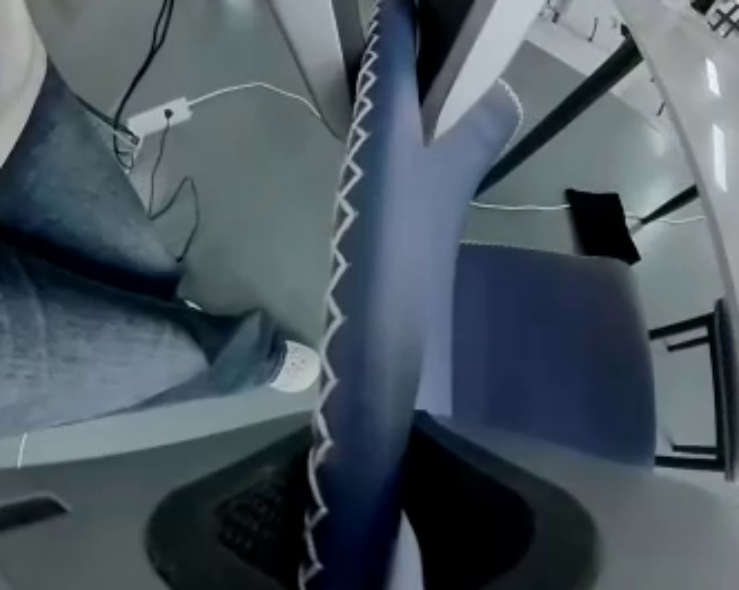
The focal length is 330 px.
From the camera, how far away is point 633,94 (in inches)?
66.04

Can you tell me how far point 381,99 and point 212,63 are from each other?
1.567m

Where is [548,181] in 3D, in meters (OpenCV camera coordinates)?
(0.658, -0.406, 1.091)

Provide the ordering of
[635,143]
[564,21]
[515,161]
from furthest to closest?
1. [564,21]
2. [635,143]
3. [515,161]

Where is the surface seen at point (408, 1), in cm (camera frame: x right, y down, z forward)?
(1.5, -11.9, 10.6)

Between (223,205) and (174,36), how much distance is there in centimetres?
109.3

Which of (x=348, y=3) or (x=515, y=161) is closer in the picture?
(x=348, y=3)

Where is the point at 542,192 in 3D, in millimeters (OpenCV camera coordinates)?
(617, -356, 1077)

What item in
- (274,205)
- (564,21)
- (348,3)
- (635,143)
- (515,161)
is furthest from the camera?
(564,21)

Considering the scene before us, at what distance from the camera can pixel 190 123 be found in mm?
1076

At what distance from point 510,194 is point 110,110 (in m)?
1.626

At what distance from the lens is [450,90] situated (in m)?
0.103

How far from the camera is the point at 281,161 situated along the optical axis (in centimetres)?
105.4

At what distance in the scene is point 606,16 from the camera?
1.703 metres

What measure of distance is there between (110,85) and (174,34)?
0.415m

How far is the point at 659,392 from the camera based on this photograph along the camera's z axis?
88.4 cm

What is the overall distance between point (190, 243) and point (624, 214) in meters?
1.518

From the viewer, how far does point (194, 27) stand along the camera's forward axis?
4.092ft

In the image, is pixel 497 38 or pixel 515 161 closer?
pixel 497 38

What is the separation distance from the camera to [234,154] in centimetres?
105.0

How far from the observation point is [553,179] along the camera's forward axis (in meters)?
1.095

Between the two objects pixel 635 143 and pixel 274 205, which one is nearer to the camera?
pixel 274 205

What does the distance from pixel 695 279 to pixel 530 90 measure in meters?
1.057
